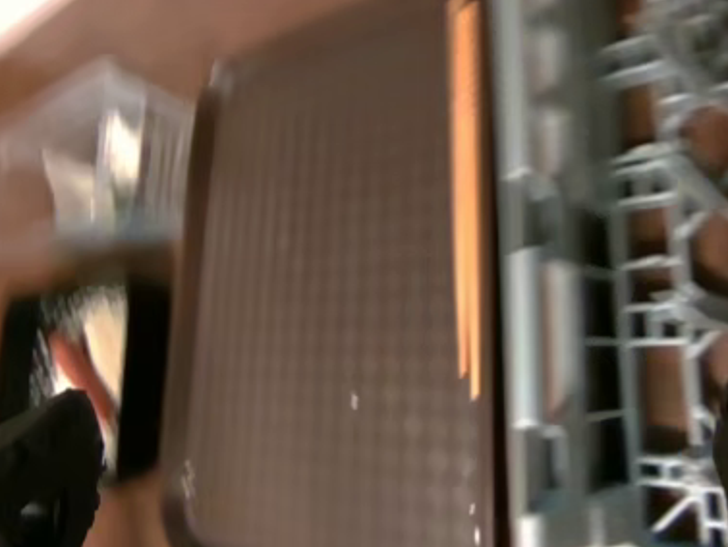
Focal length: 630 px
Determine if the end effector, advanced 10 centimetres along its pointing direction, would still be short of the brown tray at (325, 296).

yes

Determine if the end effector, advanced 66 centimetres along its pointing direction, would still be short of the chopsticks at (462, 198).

no

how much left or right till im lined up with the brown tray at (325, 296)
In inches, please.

left: 2 inches

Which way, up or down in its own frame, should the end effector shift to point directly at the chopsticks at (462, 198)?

down

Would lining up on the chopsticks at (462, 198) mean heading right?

yes

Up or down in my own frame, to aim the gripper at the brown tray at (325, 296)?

down

